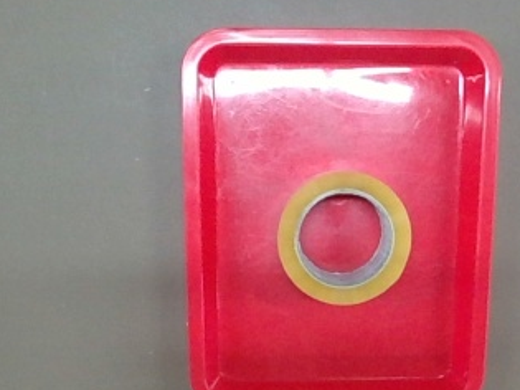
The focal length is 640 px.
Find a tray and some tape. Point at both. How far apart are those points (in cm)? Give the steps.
Tray: at (294, 113), depth ~ 55.4 cm
Tape: at (357, 286), depth ~ 55.2 cm
Difference across the image ~ 16.0 cm
Depth difference = 55.4 - 55.2 = 0.2 cm
Straight-line distance = sqrt(difference across the image**2 + depth difference**2) = sqrt(16.0**2 + 0.2**2) = 16.0 cm
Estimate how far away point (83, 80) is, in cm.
54.4
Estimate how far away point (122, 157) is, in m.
0.558
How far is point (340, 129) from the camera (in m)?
0.558
